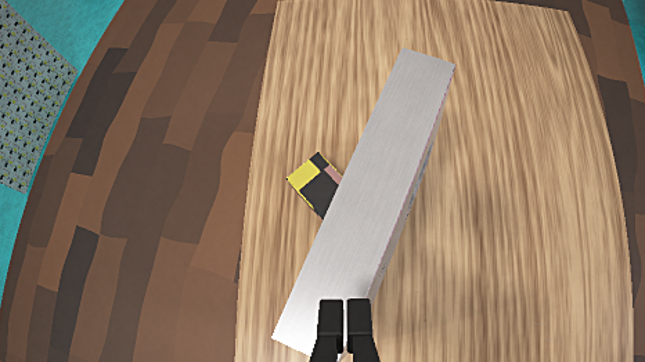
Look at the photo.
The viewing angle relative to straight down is 22 degrees.
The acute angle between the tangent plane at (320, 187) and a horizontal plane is 0 degrees.
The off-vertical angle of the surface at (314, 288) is 90 degrees.
